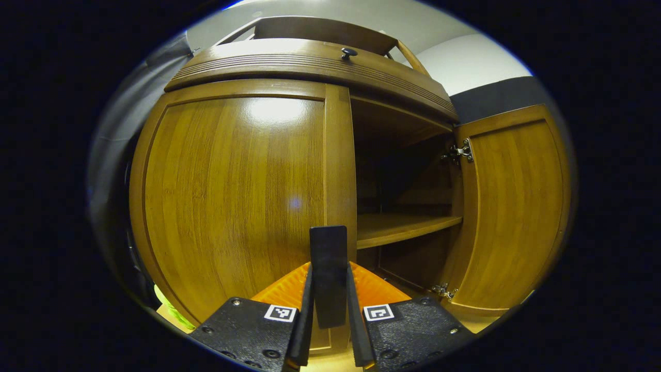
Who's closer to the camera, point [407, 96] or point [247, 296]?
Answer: Point [247, 296].
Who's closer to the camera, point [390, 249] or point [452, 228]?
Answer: Point [452, 228].
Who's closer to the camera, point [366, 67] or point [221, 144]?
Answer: Point [221, 144].
